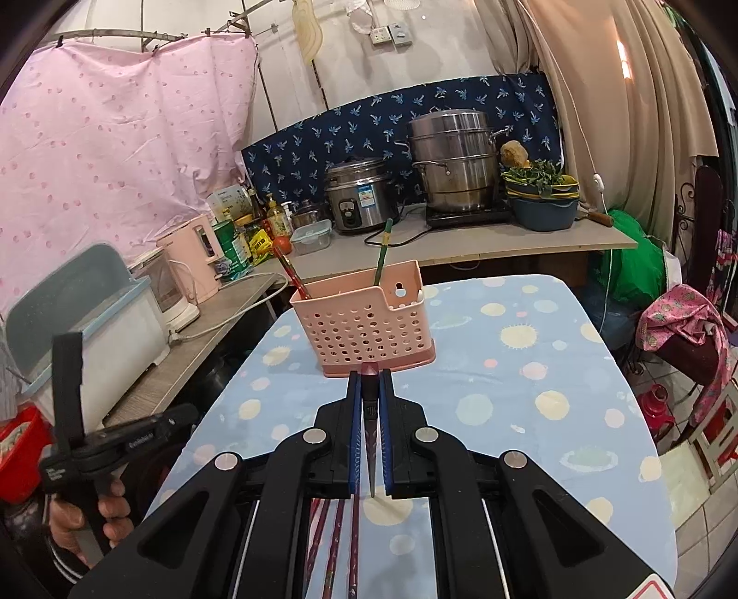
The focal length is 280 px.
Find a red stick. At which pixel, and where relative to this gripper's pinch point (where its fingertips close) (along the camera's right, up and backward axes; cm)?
(289, 272), offset (-12.7, 9.4, -30.1)

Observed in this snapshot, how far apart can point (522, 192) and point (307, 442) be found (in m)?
0.801

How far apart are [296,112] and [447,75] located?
28.63 inches

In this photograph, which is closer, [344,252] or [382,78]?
[344,252]

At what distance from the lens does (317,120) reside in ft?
3.372

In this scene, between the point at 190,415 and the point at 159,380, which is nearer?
the point at 190,415

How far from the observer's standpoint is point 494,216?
0.783m

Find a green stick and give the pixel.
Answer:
(383,251)

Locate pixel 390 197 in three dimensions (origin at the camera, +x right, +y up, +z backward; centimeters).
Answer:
(7.0, 40.5, -97.6)

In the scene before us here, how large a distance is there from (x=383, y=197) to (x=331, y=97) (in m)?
0.641

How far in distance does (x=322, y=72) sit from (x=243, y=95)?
15.64 inches

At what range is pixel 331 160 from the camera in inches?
44.65

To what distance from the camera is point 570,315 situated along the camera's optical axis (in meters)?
0.412

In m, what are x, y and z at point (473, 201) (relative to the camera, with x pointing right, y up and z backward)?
(0.310, 0.329, -0.788)

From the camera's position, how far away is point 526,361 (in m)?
0.363

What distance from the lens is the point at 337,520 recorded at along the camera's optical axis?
243 mm

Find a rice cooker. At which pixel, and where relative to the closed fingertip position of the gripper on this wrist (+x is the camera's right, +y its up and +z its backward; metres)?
(358, 196), offset (-0.045, 0.421, -0.789)

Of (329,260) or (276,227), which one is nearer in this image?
(329,260)

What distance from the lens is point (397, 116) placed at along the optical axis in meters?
0.969

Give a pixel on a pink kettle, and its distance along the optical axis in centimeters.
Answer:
(196,256), 73.6 centimeters

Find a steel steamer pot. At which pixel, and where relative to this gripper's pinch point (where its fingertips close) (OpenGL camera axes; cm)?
(455, 159), offset (23.9, 46.6, -58.3)

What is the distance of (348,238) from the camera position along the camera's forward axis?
0.999m
